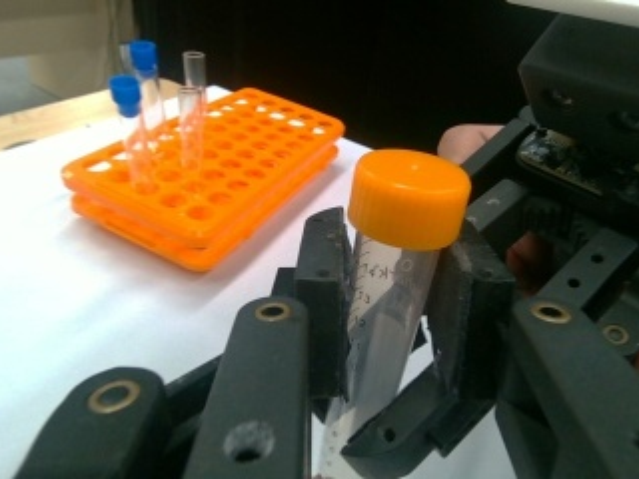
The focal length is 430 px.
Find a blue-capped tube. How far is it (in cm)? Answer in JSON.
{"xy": [126, 94], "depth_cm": 24.2}
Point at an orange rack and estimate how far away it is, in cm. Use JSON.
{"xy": [270, 138], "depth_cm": 39.9}
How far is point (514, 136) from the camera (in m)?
0.142
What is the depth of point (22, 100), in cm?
176.0
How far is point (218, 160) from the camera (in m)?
0.343
